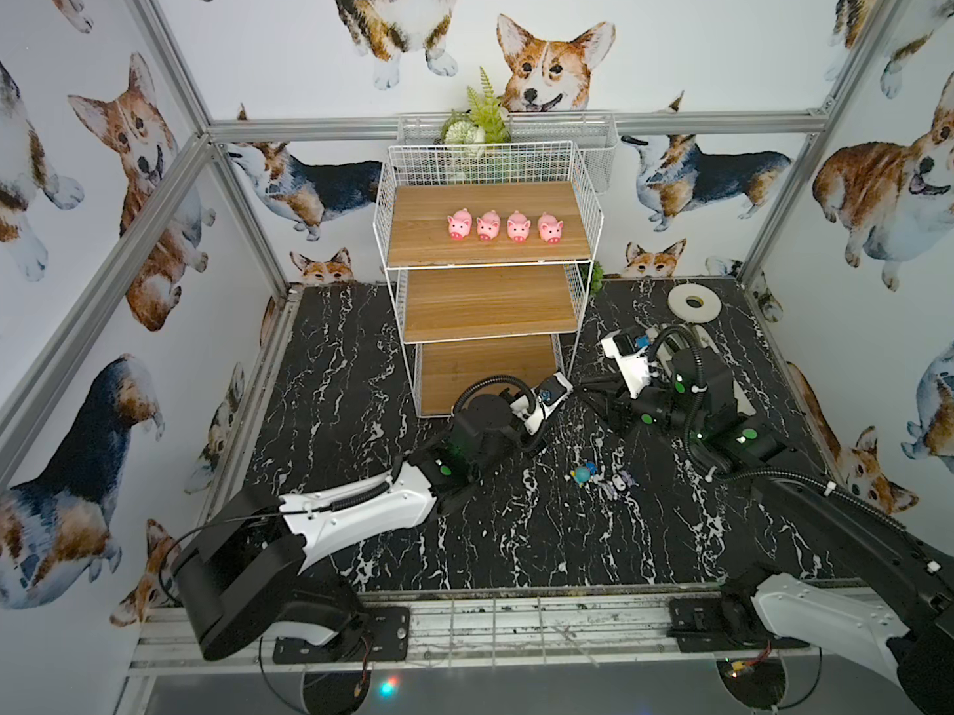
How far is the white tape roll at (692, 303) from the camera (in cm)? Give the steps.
Real size ~ 12.5 cm
Edge pixels: (666, 303), (719, 303)
Apparent size = 719 - 666 = 53 px
Focal length ~ 490 px
Distance = focal length * real size / apparent size = 490 * 12.5 / 53 = 115.6 cm
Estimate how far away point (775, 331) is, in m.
1.183
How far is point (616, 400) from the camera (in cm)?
66.2
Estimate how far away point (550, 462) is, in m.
0.931
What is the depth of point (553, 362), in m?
1.067
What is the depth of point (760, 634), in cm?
65.1
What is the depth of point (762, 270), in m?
1.225
